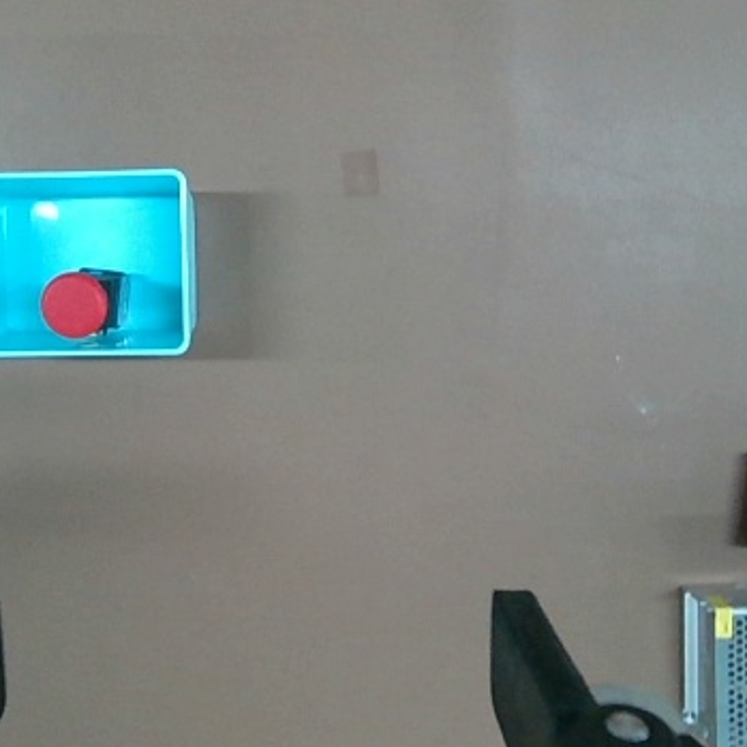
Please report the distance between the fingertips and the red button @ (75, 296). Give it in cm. 33.4 cm.
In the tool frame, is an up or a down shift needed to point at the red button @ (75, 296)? Up.
